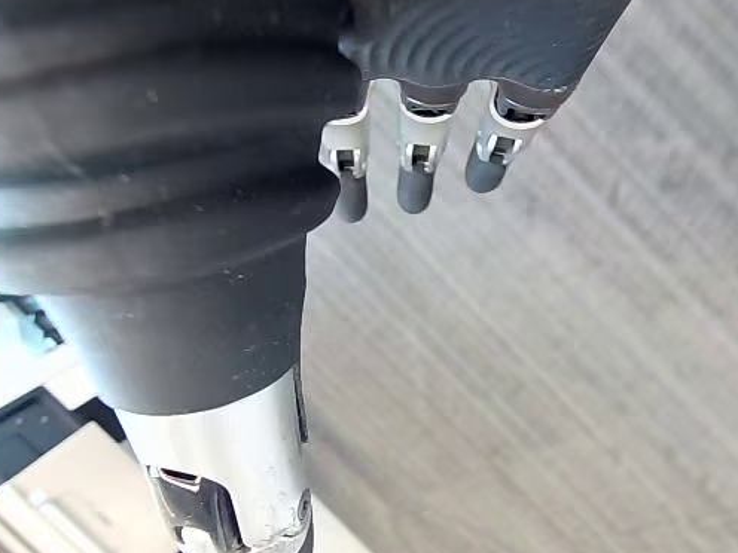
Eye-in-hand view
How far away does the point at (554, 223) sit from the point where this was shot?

67 cm

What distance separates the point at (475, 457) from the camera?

96 cm

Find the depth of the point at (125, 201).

5 cm

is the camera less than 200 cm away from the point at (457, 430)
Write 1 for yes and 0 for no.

1

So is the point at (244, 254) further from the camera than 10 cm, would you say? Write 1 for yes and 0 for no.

0

